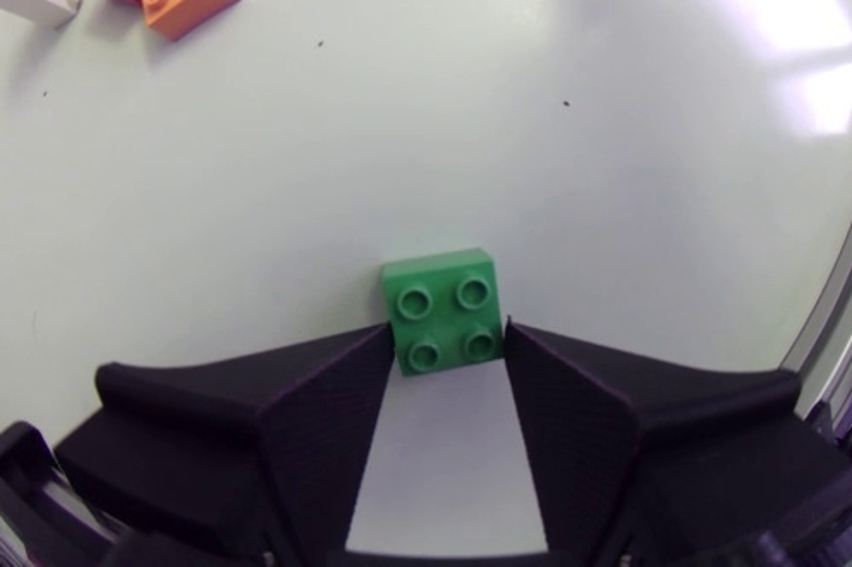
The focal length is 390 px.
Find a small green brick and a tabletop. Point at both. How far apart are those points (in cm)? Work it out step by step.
Small green brick: at (449, 308), depth ≈ 10.6 cm
Tabletop: at (636, 138), depth ≈ 12.8 cm
Gap in the image plane ≈ 8.8 cm
Depth gap = 12.8 − 10.6 = 2.2 cm
Total distance = √(gap in the image plane² + depth gap²) = √(8.8² + 2.2²) = 9.1 cm
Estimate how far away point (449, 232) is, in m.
0.12
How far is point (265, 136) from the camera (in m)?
0.11
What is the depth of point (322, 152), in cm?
11.6
